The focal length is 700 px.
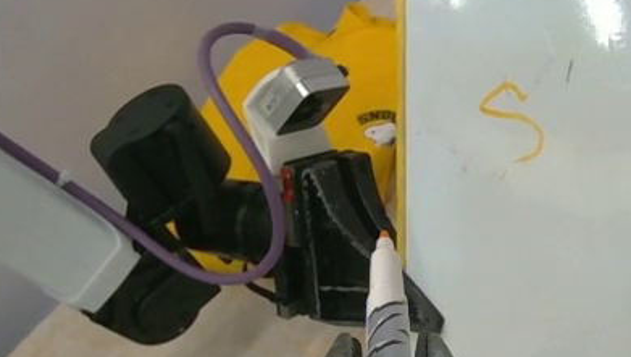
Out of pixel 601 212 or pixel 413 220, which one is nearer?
pixel 601 212

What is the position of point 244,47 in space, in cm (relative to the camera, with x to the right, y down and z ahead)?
(-7.4, -14.1, 80.2)

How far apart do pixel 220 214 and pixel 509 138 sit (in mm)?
207

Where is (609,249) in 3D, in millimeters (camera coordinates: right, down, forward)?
(140, 33, 316)

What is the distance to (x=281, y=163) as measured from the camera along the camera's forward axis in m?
0.431

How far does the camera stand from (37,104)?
0.768m

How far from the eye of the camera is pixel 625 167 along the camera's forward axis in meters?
0.304

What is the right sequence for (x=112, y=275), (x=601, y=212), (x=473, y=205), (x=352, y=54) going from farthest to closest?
(x=352, y=54)
(x=112, y=275)
(x=473, y=205)
(x=601, y=212)

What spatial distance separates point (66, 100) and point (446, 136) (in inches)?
20.72

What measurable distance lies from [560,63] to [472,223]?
0.328 ft

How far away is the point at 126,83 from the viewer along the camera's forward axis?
0.817 metres

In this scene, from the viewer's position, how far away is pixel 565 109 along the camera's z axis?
0.321m

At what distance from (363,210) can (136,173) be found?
14.4 centimetres

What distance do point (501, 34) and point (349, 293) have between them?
7.02 inches

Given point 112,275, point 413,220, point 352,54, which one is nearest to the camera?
point 413,220

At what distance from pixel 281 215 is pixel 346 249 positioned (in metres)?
0.047

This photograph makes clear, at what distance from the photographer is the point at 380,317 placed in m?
0.148

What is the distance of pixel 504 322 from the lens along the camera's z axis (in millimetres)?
371

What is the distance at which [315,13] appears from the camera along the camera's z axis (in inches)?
37.06

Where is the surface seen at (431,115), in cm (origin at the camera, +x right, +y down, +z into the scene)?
(6.4, -3.4, 38.1)

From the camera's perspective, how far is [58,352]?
2.360 ft

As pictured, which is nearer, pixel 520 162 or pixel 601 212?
pixel 601 212

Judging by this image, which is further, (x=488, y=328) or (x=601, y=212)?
(x=488, y=328)
